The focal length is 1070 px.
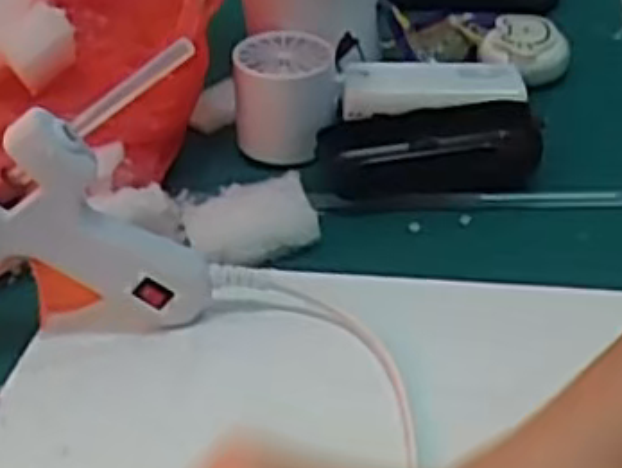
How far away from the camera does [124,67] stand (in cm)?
54.1

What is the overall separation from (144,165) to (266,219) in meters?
0.083

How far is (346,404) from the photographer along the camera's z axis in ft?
1.394

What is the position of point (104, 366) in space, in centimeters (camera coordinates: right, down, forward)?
(-8.4, 5.4, 44.5)

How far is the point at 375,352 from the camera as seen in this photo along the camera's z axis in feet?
1.431

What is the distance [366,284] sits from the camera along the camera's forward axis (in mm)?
471

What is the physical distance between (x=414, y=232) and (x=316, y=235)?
49mm

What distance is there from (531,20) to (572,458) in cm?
36.4

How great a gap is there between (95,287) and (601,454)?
226 millimetres

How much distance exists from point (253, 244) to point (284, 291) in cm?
4.3

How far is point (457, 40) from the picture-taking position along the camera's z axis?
645 mm

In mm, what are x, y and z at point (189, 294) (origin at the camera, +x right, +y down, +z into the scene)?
(-51, 25, 455)

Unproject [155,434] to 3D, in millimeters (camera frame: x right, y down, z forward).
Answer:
(-60, 76, 417)

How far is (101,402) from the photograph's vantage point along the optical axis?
43.1 centimetres

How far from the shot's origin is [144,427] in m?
0.419

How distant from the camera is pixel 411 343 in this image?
1.429ft

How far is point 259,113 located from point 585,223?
189mm

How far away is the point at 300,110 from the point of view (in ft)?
1.897

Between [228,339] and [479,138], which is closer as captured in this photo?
[228,339]
